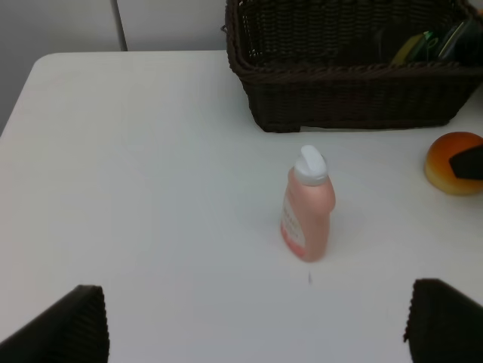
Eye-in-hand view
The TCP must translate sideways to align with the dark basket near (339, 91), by 98 millimetres right.
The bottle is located 248 millimetres from the end effector's fingertips.
